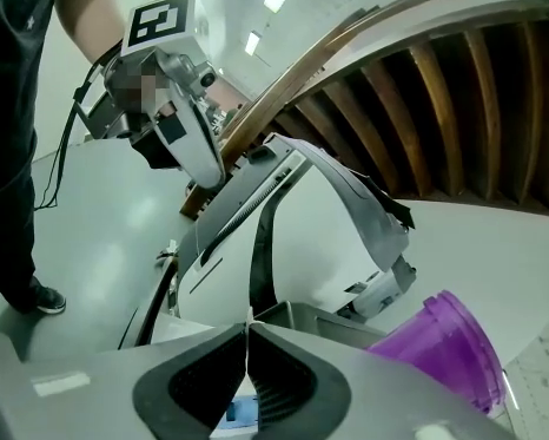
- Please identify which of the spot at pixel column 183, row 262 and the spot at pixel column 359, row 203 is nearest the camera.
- That's the spot at pixel column 359, row 203.
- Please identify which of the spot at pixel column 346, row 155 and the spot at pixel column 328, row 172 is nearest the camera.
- That's the spot at pixel column 328, row 172.
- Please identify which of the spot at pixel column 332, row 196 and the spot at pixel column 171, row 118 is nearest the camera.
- That's the spot at pixel column 171, row 118.
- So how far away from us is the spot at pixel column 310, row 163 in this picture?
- The depth is 20.4 inches.
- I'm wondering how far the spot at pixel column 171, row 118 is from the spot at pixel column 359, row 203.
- Looks like 16.6 inches.
